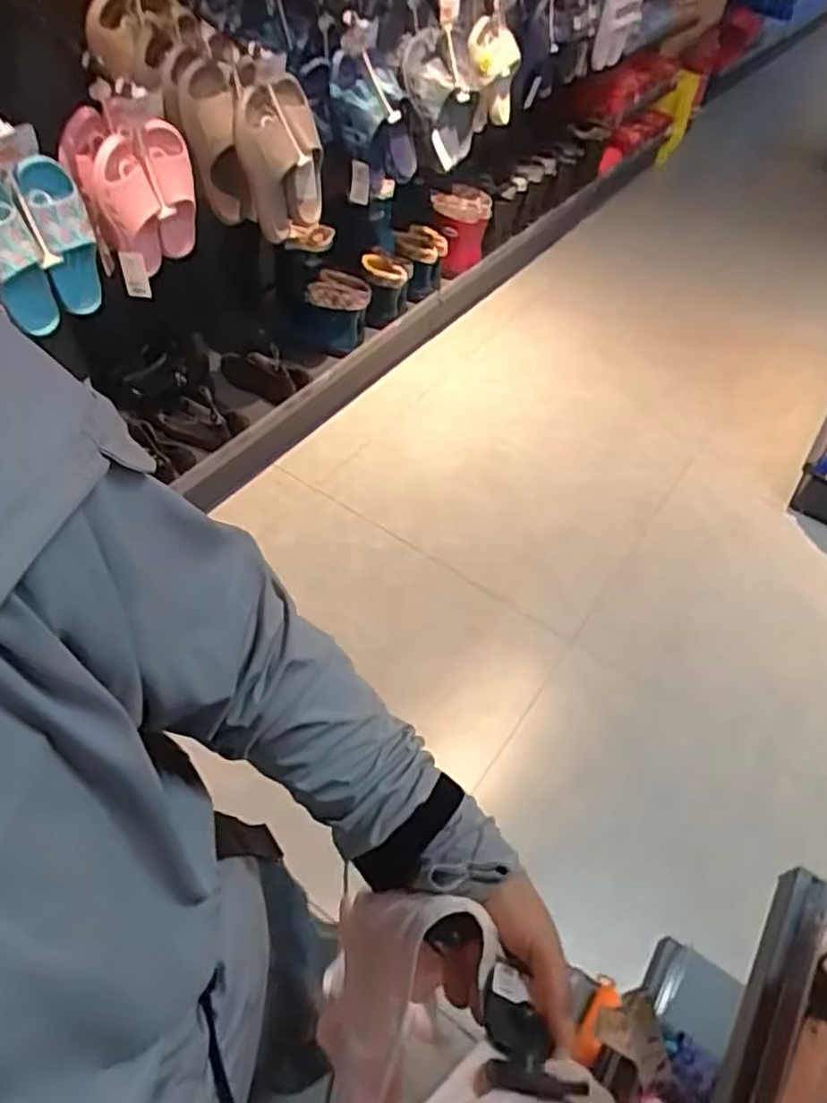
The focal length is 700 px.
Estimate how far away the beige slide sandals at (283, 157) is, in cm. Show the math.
Edge pixels: (256, 70), (303, 229)
True size ≈ 35.9 cm
Size in the image = √((303 - 256)² + (229 - 70)²) = 166 px
Distance = focal length · true size / size in the image = 700 · 35.9 / 166 = 151.4 cm
